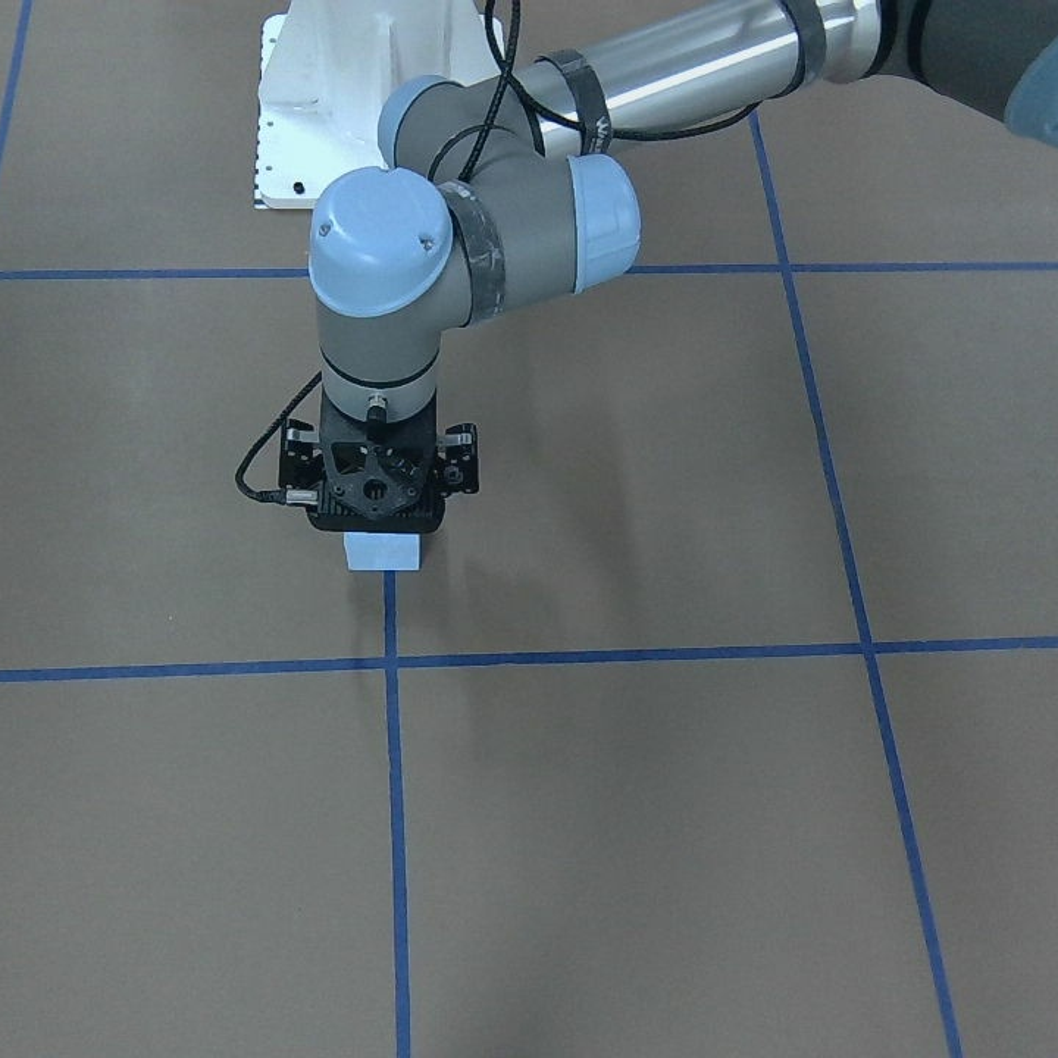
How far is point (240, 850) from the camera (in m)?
0.772
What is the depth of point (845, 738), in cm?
82.6
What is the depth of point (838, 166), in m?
1.080
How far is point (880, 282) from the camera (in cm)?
101.9
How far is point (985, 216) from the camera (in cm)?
106.7
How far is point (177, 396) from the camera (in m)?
0.928
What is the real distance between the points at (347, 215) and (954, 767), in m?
0.647
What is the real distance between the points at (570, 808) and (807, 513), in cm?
34.8
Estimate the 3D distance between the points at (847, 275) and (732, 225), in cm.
12.6
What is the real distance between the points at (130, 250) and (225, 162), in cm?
13.8
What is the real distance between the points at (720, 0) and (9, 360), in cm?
67.2
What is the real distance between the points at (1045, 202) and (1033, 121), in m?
0.489
